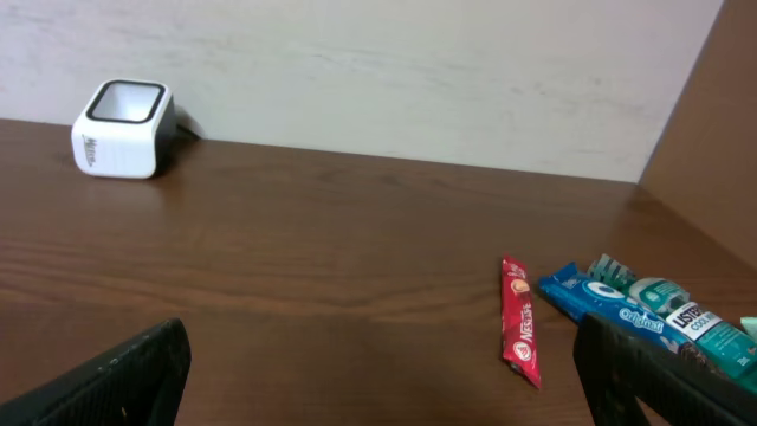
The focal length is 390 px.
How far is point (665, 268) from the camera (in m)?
0.46
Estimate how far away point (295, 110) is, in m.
0.57
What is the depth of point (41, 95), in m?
0.54
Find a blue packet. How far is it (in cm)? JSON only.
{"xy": [580, 295], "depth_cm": 35.2}
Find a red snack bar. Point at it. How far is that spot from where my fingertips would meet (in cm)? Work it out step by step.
Where the fingertips would meet: at (374, 352), depth ≈ 9.5 cm
Red snack bar: at (518, 337), depth ≈ 31.8 cm
Forward = object depth - fingertip depth = 31.8 - 9.5 = 22.3 cm
Right of the fingertips ≈ 12.0 cm
Down from the fingertips ≈ 7.0 cm
Straight-line distance = √(forward² + right² + down²) = √(22.3² + 12.0² + 7.0²) = 26.3 cm
